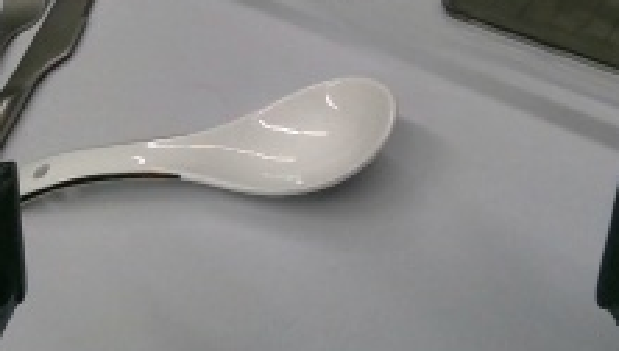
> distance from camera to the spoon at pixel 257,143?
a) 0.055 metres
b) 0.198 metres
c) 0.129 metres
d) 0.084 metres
b) 0.198 metres
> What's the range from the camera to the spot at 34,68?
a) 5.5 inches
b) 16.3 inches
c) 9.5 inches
c) 9.5 inches
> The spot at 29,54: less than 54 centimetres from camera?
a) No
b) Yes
b) Yes
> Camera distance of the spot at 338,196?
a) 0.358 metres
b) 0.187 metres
b) 0.187 metres
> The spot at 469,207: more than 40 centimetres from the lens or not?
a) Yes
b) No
b) No
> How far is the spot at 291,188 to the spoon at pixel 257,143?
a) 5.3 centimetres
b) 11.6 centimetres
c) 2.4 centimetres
c) 2.4 centimetres
